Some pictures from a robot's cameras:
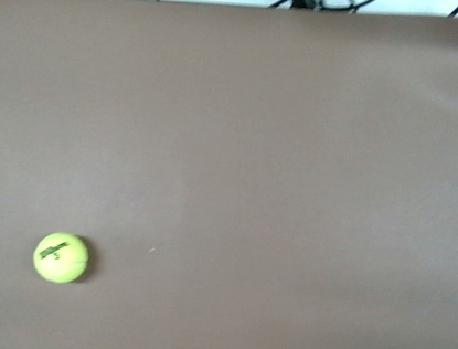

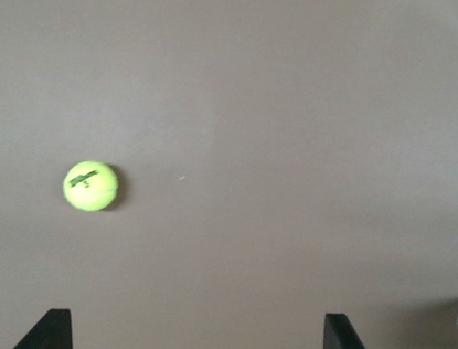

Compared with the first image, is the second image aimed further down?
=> yes
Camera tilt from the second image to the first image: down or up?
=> up
